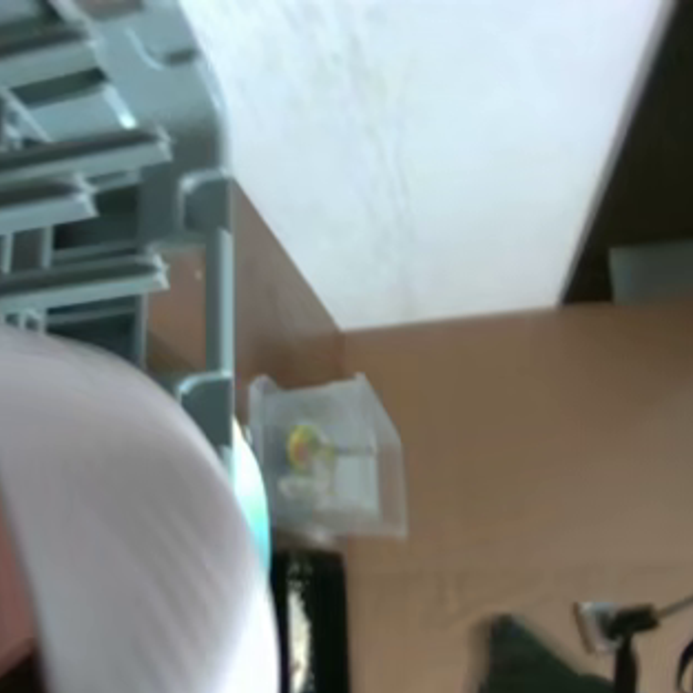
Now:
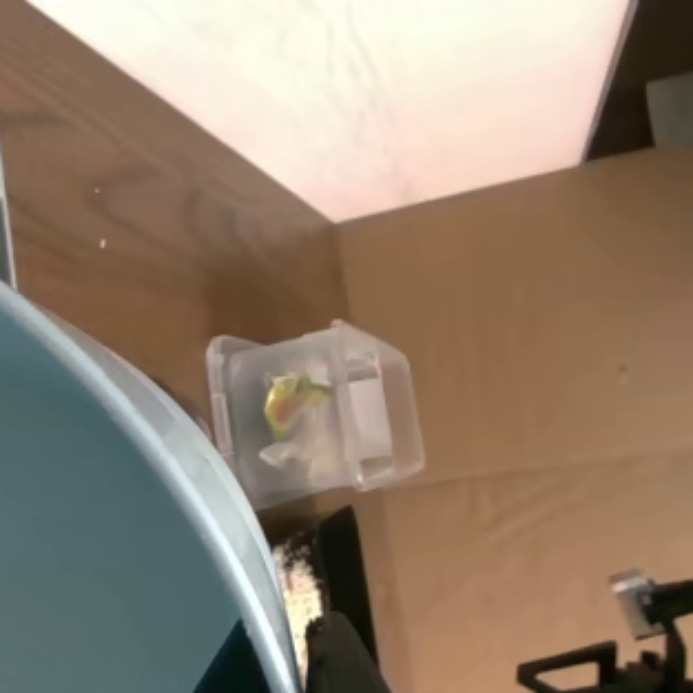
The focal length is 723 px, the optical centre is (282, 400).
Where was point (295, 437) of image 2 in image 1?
[308, 475]
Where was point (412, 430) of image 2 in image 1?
[398, 505]
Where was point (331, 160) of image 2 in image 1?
[354, 267]
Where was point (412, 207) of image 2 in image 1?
[410, 325]
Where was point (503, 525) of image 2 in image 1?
[467, 618]
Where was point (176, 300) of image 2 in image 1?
[235, 338]
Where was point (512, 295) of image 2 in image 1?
[490, 410]
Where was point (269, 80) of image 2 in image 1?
[325, 188]
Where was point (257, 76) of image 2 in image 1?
[318, 183]
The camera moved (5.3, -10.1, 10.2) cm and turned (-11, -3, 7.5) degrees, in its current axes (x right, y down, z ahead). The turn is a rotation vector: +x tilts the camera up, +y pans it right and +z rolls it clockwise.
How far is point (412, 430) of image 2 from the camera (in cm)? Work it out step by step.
Same point in image 1: (398, 505)
Lens distortion: small
With the camera's turn undone = (398, 505) rotated by (11, 3, -7.5) degrees = (440, 348)
Disparity in y = 348 - 430 = -82 px
Pixels from centre = 348 - 400 = -52 px
Depth = (focal length * move down - pixels from centre * move ahead) / disparity = (723 * (-10.1) - (-52) * 10.2) / (-82) = (-7302.3 - (-530.4)) / (-82) = -6771.9 / (-82) = 82.6 cm
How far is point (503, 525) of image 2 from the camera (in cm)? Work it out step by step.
Same point in image 1: (467, 618)
Lens distortion: small
With the camera's turn undone = (467, 618) rotated by (11, 3, -7.5) degrees = (518, 448)
Disparity in y = 448 - 525 = -77 px
Pixels from centre = 448 - 400 = 48 px
Depth = (focal length * move down - pixels from centre * move ahead) / disparity = (723 * (-10.1) - 48 * 10.2) / (-77) = (-7302.3 - 489.6) / (-77) = -7791.9 / (-77) = 101.2 cm
